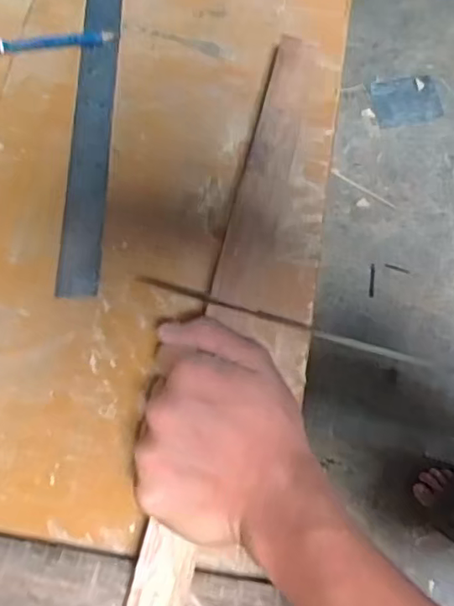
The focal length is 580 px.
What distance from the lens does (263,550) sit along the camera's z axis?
0.949 feet

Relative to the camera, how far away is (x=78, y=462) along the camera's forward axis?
1.185 feet

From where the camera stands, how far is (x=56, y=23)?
0.463 m

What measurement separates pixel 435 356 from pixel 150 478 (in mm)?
970

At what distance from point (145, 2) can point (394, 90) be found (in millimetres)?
1022

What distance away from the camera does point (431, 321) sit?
46.28 inches

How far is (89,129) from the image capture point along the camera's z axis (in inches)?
16.82

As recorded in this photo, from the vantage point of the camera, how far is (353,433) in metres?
1.124

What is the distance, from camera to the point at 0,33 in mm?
456

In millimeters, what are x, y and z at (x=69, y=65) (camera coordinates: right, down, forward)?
(-118, -180, 445)

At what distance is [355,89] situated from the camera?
1.340 metres

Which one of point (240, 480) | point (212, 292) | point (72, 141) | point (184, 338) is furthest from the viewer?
point (72, 141)

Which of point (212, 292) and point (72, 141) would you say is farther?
point (72, 141)

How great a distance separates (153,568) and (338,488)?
838mm

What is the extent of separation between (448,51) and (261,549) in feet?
4.585

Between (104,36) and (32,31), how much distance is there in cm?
6.0

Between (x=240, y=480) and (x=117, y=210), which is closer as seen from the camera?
(x=240, y=480)

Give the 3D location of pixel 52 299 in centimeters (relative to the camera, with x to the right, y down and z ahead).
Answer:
(-11.2, -0.3, 39.1)

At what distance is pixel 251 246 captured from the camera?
0.387 m

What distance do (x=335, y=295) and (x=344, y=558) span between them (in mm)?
958

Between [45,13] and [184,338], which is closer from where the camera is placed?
[184,338]

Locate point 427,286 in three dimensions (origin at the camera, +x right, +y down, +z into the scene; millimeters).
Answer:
(422, -35, 1193)

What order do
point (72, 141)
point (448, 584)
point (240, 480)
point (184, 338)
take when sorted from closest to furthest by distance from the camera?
point (240, 480) < point (184, 338) < point (72, 141) < point (448, 584)
